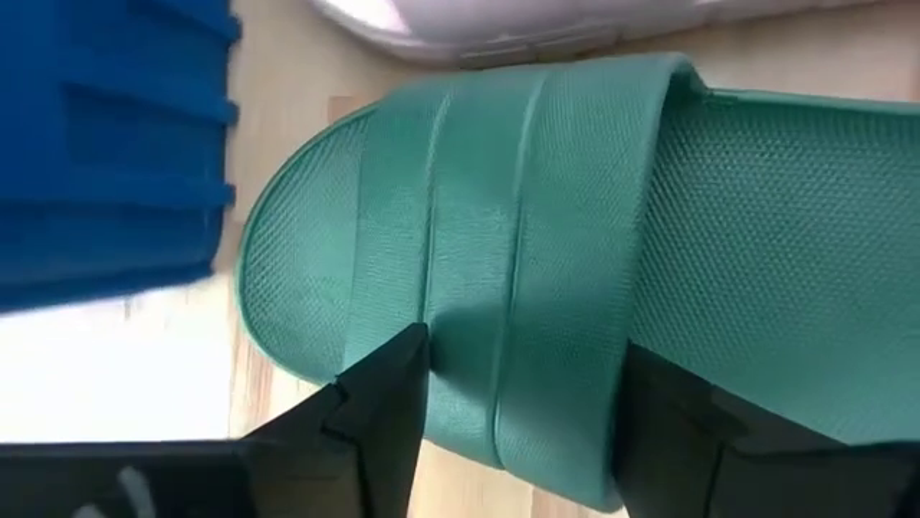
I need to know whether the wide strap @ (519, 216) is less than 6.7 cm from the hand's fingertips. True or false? True
